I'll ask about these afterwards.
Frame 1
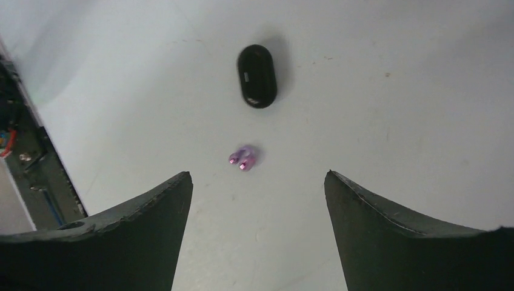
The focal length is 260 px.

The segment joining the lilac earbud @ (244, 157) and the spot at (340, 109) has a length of 4.5 in.
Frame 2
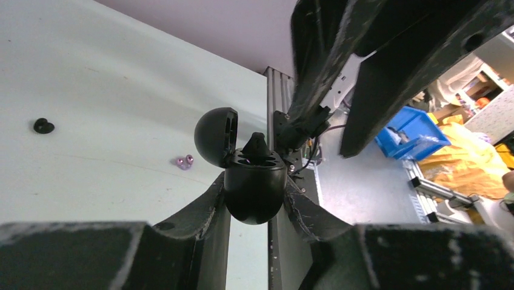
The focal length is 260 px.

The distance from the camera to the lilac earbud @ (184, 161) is 18.5 in.
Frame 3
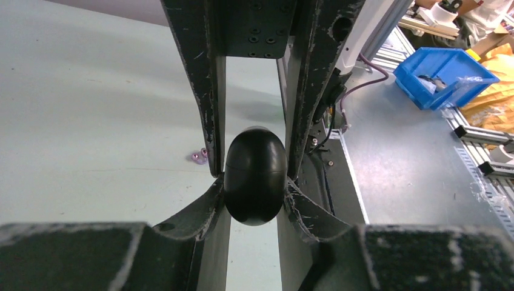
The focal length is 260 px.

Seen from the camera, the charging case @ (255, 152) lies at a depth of 3.7 in.
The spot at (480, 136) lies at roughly 27.5 in from the camera.
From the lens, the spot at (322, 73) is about 4.6 in away.
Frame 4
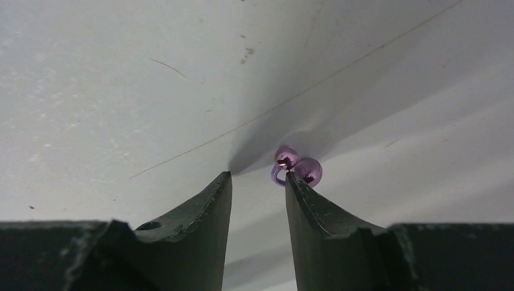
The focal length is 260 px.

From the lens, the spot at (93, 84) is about 4.1 in away.
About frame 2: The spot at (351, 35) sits 4.6 in from the camera.
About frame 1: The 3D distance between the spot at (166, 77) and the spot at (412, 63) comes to 10.8 in.
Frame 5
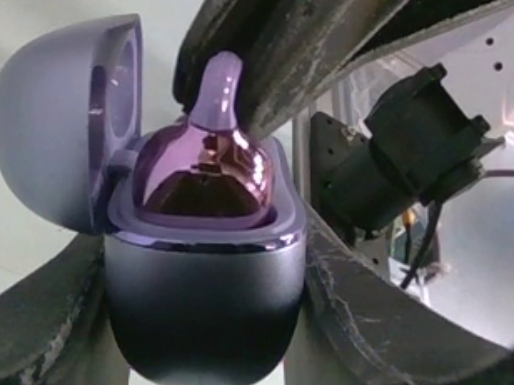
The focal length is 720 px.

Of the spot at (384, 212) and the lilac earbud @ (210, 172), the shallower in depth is the lilac earbud @ (210, 172).
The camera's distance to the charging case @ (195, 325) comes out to 3.7 in.
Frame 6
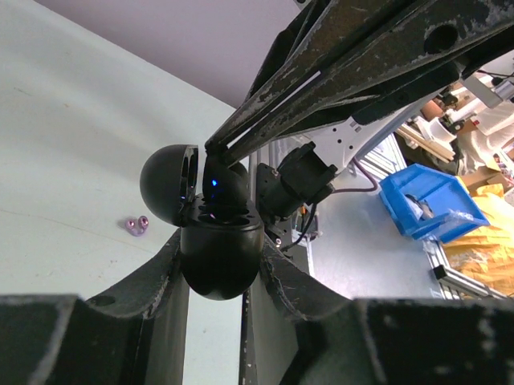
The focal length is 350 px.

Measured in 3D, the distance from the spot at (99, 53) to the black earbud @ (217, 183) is 24.9 in.
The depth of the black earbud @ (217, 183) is 4.7 in.
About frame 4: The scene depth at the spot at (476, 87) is 5.4 in.
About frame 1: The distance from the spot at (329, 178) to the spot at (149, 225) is 3.6 in.
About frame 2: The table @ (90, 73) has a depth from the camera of 19.6 in.
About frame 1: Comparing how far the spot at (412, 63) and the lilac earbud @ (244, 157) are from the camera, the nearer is the spot at (412, 63).
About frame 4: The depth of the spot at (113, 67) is 3.9 in.
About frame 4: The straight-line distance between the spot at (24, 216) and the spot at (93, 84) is 4.3 in.
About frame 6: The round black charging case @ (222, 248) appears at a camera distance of 3.6 in.
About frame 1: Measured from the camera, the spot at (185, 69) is 12.6 in away.
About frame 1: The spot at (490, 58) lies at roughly 8.6 in from the camera.
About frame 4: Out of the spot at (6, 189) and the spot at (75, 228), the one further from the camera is the spot at (6, 189).
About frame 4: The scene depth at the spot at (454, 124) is 6.1 in.
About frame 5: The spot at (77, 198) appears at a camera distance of 3.6 in.
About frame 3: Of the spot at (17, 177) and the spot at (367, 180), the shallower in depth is the spot at (17, 177).
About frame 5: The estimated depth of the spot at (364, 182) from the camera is 22.3 in.
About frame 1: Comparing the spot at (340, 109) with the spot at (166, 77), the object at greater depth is the spot at (166, 77).
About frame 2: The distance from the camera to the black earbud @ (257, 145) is 4.7 in.
